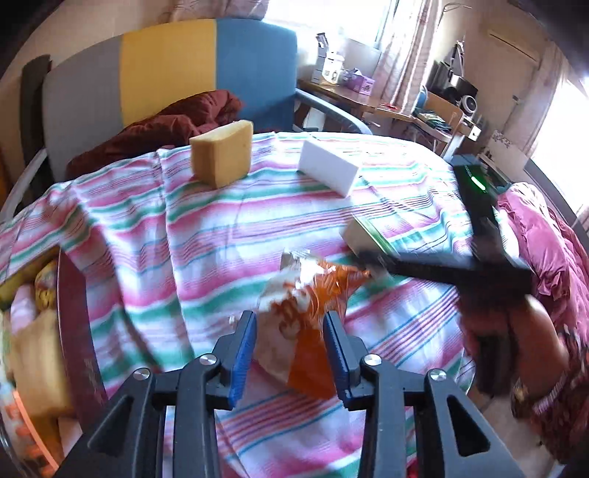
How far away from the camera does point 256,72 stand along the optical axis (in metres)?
0.69

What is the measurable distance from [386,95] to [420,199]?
1.35 m

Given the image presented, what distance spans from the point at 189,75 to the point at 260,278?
855 millimetres

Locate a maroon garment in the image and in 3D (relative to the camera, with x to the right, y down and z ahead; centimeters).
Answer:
[165,125], at (-30.6, -32.7, 43.0)

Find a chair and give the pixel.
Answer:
(169, 63)

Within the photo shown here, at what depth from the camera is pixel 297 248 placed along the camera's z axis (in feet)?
0.81

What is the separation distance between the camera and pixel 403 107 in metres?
1.20

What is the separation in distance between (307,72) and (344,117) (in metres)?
0.63

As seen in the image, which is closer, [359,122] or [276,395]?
[276,395]

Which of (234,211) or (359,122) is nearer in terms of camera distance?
(234,211)

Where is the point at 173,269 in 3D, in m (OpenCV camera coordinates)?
(-0.107, 0.011, 0.190)

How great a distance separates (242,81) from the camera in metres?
0.69

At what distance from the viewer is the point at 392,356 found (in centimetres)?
18.1

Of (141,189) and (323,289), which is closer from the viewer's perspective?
(323,289)

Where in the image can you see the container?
[73, 330]

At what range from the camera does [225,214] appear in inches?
10.10

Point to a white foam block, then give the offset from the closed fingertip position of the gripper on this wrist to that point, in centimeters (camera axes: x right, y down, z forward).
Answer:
(328, 167), offset (5.9, -17.0, 19.0)

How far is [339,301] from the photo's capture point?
0.15 meters

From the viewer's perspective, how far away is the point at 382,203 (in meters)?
0.35

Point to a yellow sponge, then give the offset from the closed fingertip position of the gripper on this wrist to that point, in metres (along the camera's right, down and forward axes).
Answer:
[222, 152], offset (-0.082, -0.165, 0.120)

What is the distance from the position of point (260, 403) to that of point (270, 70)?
1.06 m

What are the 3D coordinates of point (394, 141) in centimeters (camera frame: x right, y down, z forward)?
(33.0, -36.6, 59.1)
